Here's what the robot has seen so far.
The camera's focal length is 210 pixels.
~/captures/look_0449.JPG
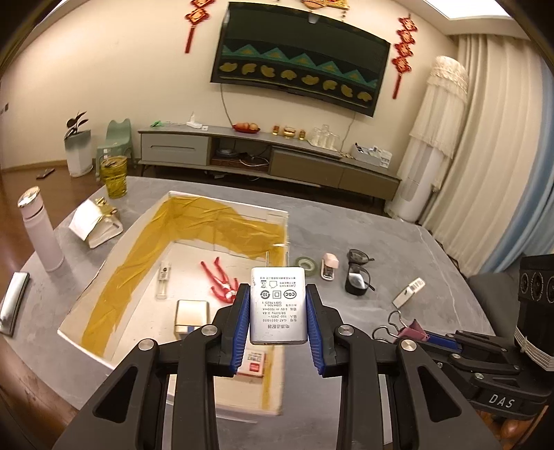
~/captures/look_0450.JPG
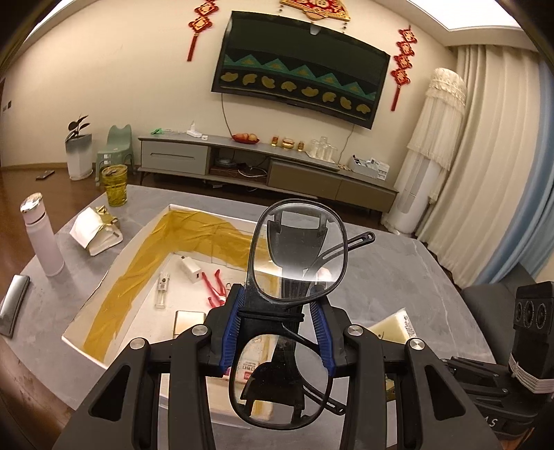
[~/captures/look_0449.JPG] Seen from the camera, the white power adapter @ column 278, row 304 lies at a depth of 10.6 centimeters.
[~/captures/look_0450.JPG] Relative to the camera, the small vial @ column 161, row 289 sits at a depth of 33.3 centimeters.
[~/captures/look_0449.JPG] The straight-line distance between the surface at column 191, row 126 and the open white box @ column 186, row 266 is 159.6 centimeters.
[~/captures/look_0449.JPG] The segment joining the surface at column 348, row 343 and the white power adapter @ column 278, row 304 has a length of 4.4 centimeters.
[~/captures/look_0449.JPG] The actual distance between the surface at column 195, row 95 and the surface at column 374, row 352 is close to 202.1 centimeters.
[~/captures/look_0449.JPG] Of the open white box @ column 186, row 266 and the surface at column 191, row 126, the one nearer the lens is the open white box @ column 186, row 266.
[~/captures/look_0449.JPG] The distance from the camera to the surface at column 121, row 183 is 49.8 centimeters.
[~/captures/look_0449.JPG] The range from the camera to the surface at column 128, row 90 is 129.3 centimeters.
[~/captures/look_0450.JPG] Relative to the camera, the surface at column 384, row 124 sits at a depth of 168.5 centimeters.
